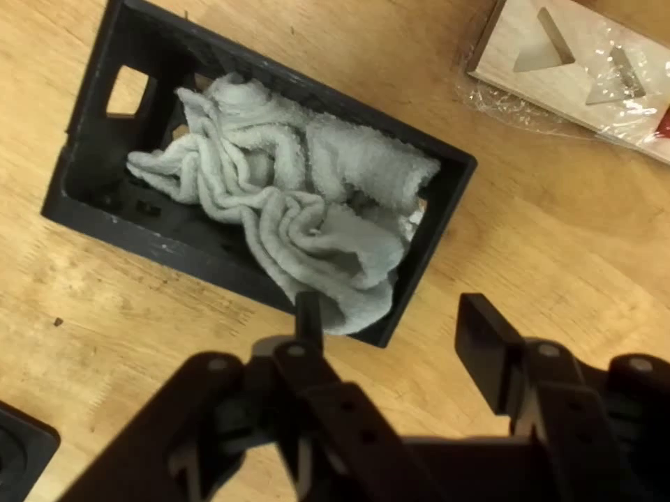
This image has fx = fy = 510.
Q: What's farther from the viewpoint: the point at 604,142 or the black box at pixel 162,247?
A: The point at 604,142 is the more distant one.
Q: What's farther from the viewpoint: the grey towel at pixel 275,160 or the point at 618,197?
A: The point at 618,197 is the more distant one.
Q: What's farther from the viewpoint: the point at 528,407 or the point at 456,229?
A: The point at 456,229 is the more distant one.
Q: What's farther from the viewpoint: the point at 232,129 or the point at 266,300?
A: The point at 232,129 is the more distant one.
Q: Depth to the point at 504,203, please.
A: Close to 13.1 inches.
